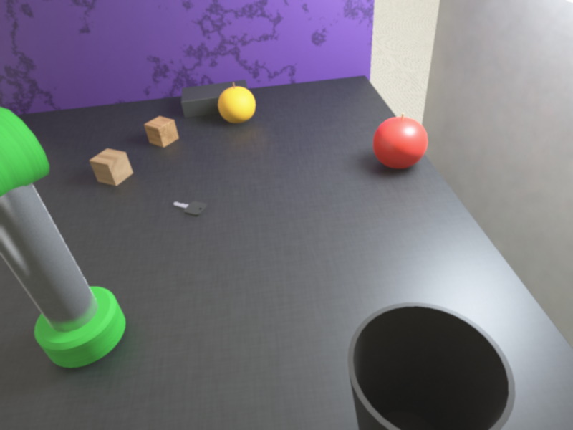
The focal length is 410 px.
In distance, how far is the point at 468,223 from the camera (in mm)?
480

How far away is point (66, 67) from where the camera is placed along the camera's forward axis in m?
0.79

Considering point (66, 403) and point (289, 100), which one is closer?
point (66, 403)

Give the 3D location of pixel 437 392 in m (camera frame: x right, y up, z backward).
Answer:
(0.105, -0.123, -0.285)

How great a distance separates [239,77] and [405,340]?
0.70 metres

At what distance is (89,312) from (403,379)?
26.7cm

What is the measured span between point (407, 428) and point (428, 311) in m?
0.11

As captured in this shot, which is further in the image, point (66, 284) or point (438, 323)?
point (66, 284)

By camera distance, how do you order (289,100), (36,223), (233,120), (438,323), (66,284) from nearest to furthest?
(438,323)
(36,223)
(66,284)
(233,120)
(289,100)

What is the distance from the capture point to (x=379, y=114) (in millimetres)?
719

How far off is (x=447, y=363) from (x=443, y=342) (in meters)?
0.02

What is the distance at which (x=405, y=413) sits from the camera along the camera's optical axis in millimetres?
311

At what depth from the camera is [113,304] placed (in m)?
0.38

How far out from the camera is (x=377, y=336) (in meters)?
0.26

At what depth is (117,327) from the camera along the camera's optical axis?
37.7cm

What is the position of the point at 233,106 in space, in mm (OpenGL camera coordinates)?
(-89, 183, -691)

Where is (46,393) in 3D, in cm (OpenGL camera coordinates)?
(-20.4, -15.2, -34.9)

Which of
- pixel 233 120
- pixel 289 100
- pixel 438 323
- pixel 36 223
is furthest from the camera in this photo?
pixel 289 100

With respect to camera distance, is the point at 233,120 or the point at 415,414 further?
the point at 233,120

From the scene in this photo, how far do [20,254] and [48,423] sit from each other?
0.14 m

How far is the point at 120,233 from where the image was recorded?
1.679 ft

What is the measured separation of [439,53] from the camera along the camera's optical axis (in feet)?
2.77

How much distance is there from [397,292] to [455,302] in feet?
0.18
